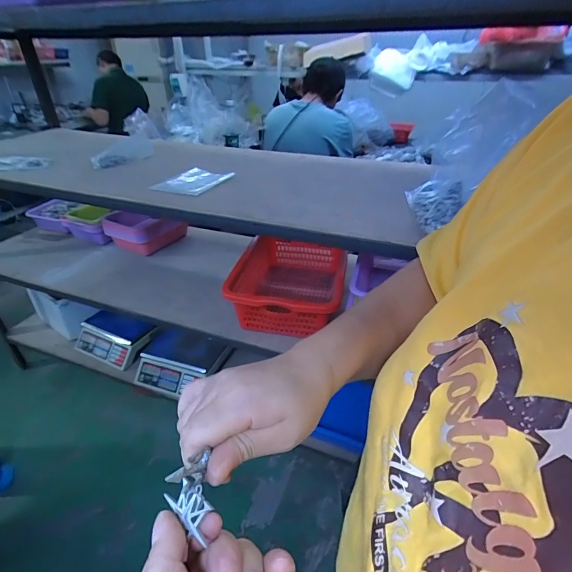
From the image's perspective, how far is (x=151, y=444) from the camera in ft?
4.367

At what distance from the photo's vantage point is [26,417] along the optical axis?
4.438 feet

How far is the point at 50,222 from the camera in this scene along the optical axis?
1658 millimetres

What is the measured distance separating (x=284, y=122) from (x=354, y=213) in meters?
0.663

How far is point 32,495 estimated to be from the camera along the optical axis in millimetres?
1166

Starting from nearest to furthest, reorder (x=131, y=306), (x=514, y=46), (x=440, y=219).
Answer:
(x=440, y=219) < (x=131, y=306) < (x=514, y=46)

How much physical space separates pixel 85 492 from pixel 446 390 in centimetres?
138.8

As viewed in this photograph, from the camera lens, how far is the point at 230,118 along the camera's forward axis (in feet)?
5.332

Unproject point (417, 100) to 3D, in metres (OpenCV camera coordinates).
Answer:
(0.544, -0.770, 1.468)

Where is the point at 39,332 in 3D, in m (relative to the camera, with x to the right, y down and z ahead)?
(-1.112, 0.211, 1.597)

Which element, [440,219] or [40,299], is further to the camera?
[40,299]

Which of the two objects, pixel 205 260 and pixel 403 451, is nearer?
pixel 403 451

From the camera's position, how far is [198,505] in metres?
0.186

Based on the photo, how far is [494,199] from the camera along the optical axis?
0.716 feet

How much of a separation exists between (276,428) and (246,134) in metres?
1.840

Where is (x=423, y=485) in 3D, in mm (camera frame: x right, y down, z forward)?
(69, 99, 176)

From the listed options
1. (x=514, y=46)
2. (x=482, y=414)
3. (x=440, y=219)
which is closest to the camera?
(x=482, y=414)

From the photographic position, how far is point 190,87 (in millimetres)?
1763

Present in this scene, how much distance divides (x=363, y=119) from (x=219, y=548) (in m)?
1.964

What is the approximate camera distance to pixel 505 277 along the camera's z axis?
0.172 metres

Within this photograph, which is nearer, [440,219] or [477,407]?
[477,407]

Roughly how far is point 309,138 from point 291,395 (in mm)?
1192
